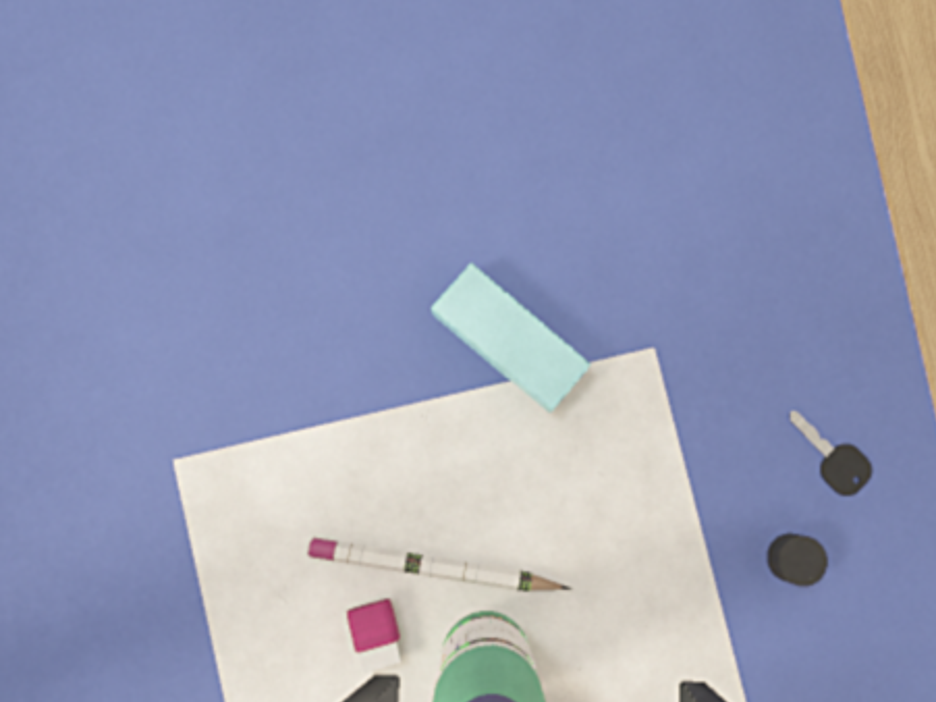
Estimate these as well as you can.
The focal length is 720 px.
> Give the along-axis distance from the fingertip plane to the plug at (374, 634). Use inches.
8.1 in.
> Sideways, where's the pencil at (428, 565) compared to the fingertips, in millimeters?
59 mm to the left.
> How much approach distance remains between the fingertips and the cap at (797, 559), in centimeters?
22.9 cm.
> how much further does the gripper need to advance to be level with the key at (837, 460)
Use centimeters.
25.1 cm.
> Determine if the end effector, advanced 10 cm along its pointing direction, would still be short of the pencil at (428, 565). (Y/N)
Y.
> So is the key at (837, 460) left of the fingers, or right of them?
Right.
